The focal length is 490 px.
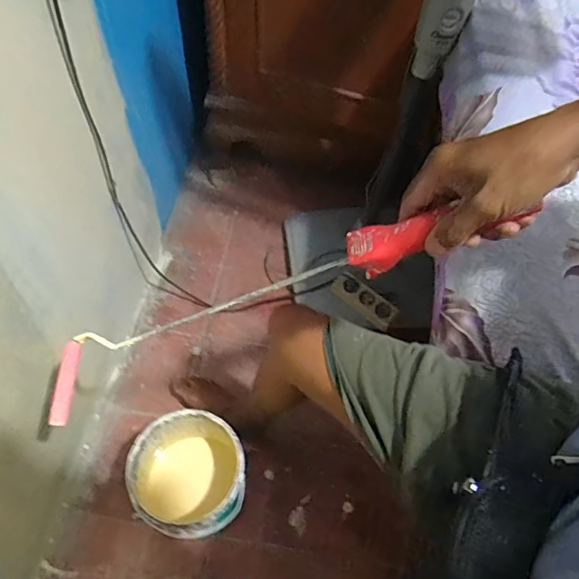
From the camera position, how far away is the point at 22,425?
74.8cm

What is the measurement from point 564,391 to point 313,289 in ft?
2.410

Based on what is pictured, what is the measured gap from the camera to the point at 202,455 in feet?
3.099

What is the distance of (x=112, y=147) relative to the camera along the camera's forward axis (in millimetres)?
984

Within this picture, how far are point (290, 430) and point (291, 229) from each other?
0.522 metres

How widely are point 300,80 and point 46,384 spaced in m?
0.886

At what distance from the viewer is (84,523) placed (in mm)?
917

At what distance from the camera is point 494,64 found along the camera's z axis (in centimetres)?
67.4

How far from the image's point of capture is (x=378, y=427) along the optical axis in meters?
0.514

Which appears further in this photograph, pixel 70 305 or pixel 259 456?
pixel 259 456

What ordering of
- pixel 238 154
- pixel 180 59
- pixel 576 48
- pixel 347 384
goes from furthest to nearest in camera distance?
pixel 238 154, pixel 180 59, pixel 576 48, pixel 347 384

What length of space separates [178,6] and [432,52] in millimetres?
709

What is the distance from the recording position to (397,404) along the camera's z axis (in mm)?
509

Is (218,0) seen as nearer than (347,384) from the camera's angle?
No

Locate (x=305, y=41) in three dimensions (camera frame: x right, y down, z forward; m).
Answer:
(0.038, -0.566, 1.118)

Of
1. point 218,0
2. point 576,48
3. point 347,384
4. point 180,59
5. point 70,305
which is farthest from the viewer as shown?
point 180,59

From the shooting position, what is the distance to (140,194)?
112.9 centimetres

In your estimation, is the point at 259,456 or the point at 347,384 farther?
the point at 259,456

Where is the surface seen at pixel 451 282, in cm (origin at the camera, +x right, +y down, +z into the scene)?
(19.4, -0.8, 58.6)

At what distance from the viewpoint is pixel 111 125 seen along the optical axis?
955 millimetres

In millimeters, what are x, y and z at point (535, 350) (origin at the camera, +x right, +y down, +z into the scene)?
(262, 65, 520)

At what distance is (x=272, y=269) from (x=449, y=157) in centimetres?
94.1

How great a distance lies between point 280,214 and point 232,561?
0.887 m
